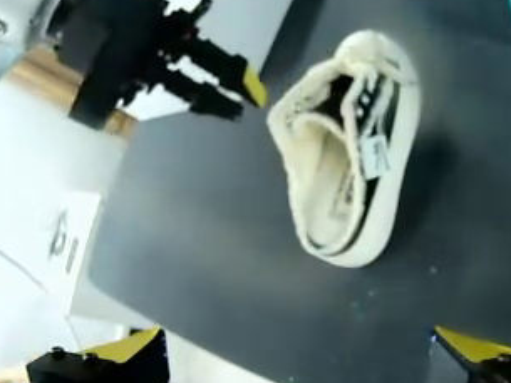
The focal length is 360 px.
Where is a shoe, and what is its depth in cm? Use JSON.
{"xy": [369, 111], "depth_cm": 29.2}
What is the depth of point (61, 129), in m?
1.242
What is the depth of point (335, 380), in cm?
30.1
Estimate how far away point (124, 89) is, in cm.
21.5
